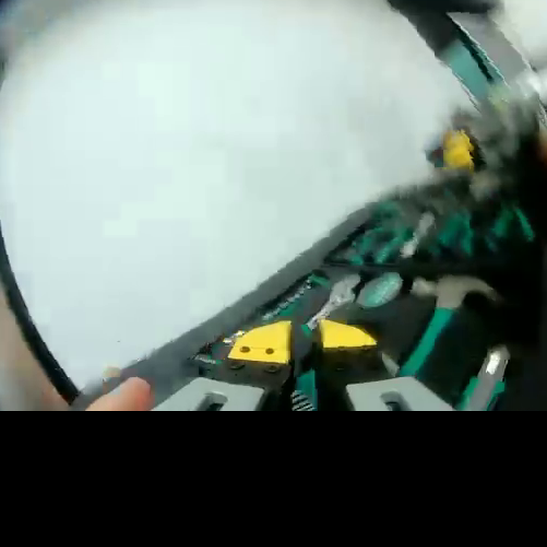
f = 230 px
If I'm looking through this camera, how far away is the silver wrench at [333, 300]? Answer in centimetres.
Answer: Maybe 28.3 cm.
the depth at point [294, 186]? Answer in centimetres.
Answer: Somewhere near 73.4 cm.
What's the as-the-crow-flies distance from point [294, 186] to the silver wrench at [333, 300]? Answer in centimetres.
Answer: Straight line: 48.9 cm.
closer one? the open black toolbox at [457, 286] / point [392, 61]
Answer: The open black toolbox at [457, 286] is nearer.
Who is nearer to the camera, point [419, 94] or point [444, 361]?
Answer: Point [444, 361] is closer to the camera.
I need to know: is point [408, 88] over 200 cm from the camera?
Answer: No.
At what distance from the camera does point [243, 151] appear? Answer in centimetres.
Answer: Depth: 69.4 cm.
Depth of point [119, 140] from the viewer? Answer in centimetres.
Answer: The depth is 55.8 cm.
